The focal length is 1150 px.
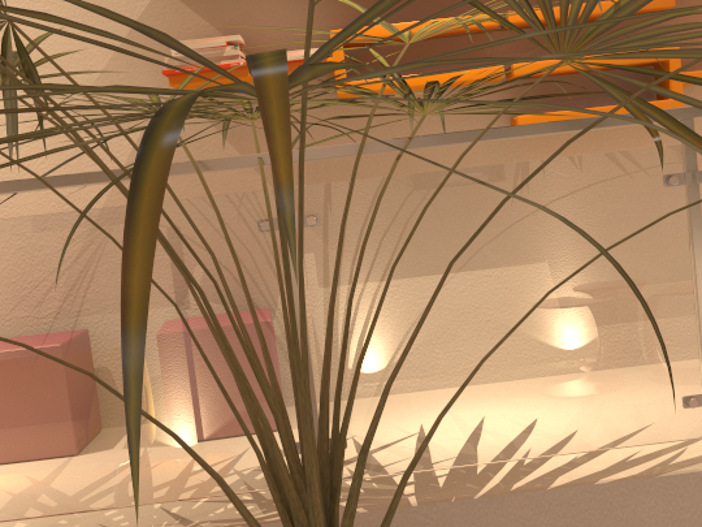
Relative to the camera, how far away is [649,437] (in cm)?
284

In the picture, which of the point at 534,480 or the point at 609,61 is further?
the point at 609,61

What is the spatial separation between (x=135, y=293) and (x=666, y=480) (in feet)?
7.94

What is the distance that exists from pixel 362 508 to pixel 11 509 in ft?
2.83

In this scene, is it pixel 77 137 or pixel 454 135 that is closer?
pixel 77 137

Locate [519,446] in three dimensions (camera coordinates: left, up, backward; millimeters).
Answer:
(-420, -457, -2847)

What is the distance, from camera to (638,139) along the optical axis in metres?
4.21

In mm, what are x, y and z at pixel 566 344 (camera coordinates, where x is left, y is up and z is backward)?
(-533, -200, -2828)

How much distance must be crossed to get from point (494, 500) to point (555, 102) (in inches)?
73.0

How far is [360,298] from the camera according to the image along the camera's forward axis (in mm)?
2823

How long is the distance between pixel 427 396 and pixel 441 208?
46 centimetres

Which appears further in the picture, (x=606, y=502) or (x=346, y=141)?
(x=346, y=141)

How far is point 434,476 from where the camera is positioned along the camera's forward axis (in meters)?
3.07

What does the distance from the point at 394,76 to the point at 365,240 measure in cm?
71

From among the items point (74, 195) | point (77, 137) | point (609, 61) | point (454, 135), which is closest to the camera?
point (77, 137)

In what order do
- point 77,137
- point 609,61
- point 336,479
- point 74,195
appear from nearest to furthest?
point 77,137
point 336,479
point 609,61
point 74,195

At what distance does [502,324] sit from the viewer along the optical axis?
2825mm

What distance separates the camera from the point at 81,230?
2.81 meters

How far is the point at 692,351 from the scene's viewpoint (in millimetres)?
2828

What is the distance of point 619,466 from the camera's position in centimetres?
295

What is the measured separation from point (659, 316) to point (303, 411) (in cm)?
121

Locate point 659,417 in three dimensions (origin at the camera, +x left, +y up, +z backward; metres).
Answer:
(-0.77, -0.38, -2.84)

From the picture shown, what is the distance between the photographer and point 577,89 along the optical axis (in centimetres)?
420
